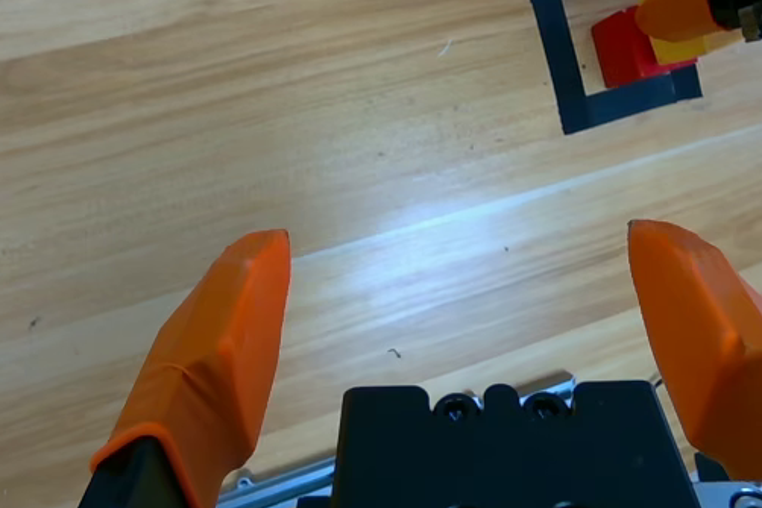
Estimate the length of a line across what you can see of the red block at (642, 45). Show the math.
True size ≈ 4.0 cm
Endpoints: (632, 6), (651, 76)
Apparent size = √((651 - 632)² + (76 - 6)²) = 73 px
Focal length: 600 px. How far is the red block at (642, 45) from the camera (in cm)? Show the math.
Depth = focal length × true size / apparent size = 600 × 4.0 / 73 = 32.9 cm
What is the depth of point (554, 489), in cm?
6.5
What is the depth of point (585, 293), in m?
0.374
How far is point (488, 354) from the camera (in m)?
0.362
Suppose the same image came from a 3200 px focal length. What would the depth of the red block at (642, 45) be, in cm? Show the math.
Depth = focal length × true size / apparent size = 3200 × 4.0 / 73 = 175.3 cm
